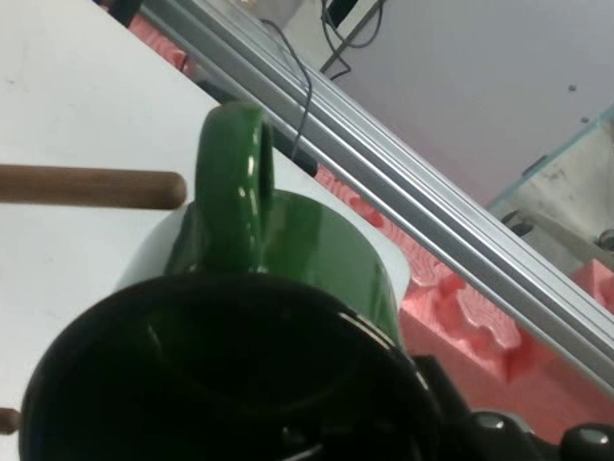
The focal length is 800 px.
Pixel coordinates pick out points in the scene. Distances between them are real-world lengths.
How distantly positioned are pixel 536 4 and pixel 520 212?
1.25 meters

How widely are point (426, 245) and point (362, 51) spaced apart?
0.29 meters

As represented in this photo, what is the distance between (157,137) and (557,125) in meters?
0.64

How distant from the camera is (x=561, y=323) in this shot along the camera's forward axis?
103.6 centimetres

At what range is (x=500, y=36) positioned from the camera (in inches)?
41.87

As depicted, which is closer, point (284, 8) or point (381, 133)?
point (381, 133)

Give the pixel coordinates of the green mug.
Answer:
(295, 267)

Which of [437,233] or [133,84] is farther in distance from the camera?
[437,233]

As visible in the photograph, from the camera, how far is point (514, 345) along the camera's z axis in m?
1.18

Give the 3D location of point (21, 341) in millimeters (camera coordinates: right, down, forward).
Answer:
(-176, 69, 491)

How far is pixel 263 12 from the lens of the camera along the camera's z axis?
1099 millimetres

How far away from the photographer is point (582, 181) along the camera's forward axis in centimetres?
263.4

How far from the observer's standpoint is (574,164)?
2675 mm

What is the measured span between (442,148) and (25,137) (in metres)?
0.71

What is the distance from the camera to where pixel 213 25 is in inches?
36.52

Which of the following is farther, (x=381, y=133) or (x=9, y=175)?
(x=381, y=133)

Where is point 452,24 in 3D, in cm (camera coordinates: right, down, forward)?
(18.8, -26.8, 107.1)

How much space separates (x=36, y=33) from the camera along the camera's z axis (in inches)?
25.82
